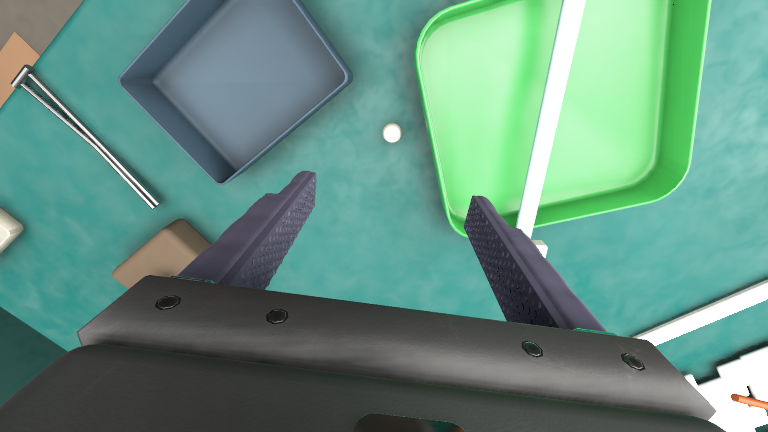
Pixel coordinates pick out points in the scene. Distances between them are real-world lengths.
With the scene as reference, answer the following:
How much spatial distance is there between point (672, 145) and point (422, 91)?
33.0 centimetres

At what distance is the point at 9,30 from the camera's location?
105.7 centimetres

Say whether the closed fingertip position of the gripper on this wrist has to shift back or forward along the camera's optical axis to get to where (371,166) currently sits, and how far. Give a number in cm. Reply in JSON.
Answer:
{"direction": "forward", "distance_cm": 24.5}

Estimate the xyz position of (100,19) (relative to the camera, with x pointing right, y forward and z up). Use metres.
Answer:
(-0.349, 0.387, 0.242)

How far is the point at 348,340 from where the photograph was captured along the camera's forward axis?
6.7 cm

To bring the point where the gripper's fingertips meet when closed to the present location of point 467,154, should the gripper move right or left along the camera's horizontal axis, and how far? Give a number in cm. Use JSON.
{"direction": "right", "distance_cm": 11.0}

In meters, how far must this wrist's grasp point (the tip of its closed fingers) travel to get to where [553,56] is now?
0.269

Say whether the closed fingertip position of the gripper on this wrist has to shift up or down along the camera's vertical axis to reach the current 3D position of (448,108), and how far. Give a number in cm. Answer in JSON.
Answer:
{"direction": "up", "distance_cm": 13.1}

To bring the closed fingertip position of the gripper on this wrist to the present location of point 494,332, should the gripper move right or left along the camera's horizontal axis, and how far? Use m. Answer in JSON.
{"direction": "right", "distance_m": 0.021}

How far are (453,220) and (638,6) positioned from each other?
32.7cm

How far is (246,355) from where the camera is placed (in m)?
0.061

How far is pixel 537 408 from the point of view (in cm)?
5.8

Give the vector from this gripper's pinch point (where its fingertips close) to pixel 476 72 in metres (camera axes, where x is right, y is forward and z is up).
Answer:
(0.111, 0.187, 0.170)

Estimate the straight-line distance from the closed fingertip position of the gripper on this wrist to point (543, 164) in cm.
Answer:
26.1

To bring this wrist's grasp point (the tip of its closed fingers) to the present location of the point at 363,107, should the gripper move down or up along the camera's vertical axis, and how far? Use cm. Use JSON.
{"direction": "up", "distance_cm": 13.5}

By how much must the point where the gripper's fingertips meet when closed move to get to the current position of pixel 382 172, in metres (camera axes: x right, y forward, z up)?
(-0.008, 0.248, 0.053)

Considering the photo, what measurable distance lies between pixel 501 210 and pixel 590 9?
0.858 feet

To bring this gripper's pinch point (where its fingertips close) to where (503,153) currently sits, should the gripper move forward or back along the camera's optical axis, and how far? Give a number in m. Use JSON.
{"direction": "forward", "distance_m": 0.227}

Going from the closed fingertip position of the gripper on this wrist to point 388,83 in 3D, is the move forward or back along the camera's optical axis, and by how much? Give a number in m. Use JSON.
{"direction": "forward", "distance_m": 0.200}

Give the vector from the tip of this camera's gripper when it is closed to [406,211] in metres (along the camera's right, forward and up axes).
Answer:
(0.029, 0.272, -0.003)
